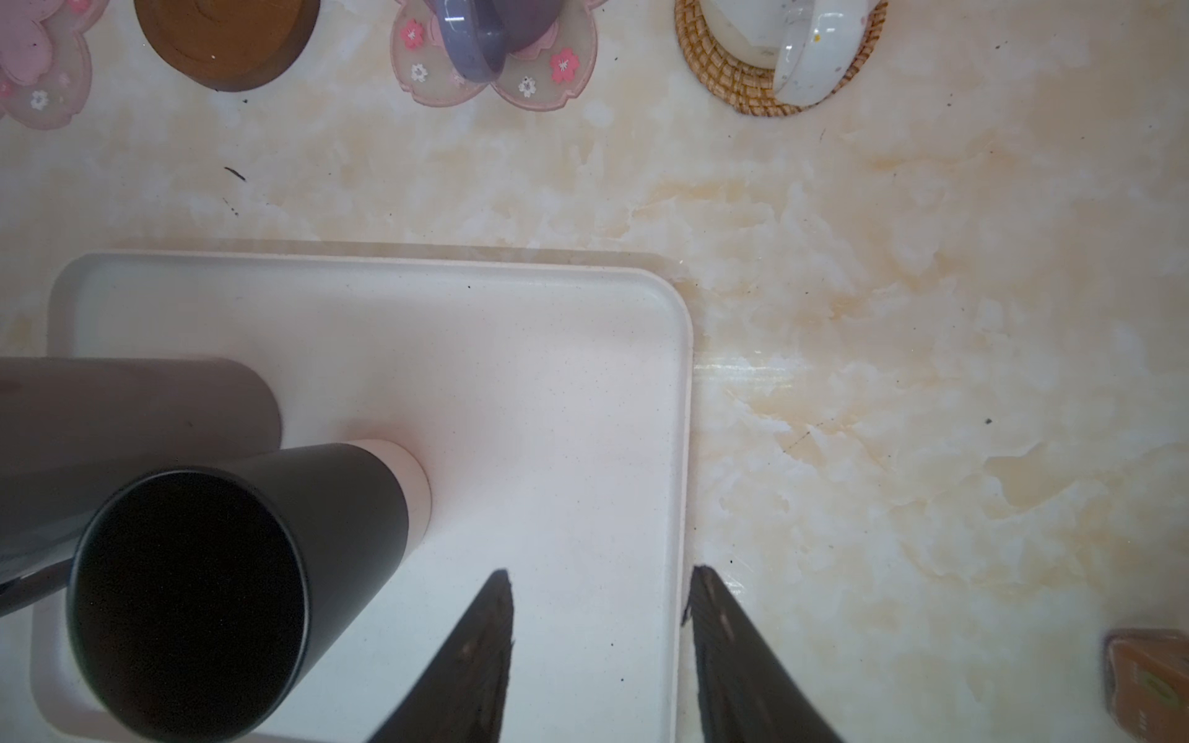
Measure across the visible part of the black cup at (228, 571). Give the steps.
Physical size: about 8.5 cm
Opposite edges: (129, 485), (322, 653)
Apparent size = sqrt((322 - 129)^2 + (653 - 485)^2) = 256 px
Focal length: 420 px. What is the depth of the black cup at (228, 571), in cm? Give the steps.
Depth = focal length * physical size / apparent size = 420 * 8.5 / 256 = 13.9 cm
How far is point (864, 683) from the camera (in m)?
0.219
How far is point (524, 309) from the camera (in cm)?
23.4
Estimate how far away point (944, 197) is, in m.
0.217
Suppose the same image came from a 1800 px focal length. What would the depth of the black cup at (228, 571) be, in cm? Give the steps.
Depth = focal length * physical size / apparent size = 1800 * 8.5 / 256 = 59.8 cm
